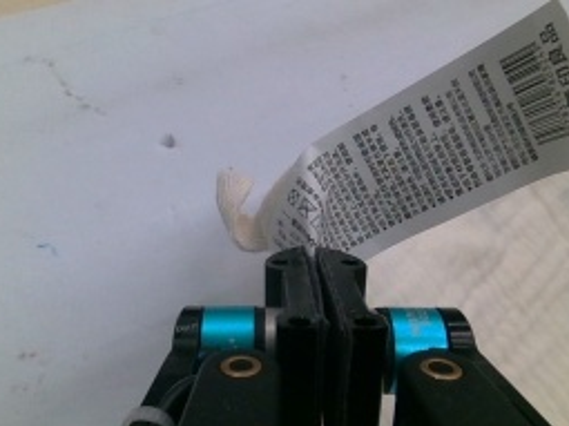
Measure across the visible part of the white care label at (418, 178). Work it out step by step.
True span ≈ 3.2 cm
Opposite edges: (388, 99), (436, 224)
Span in the image = √((436 − 388)² + (224 − 99)²) = 134 px
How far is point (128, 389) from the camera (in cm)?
13.2
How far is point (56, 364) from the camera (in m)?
0.13
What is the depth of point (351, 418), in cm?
8.1
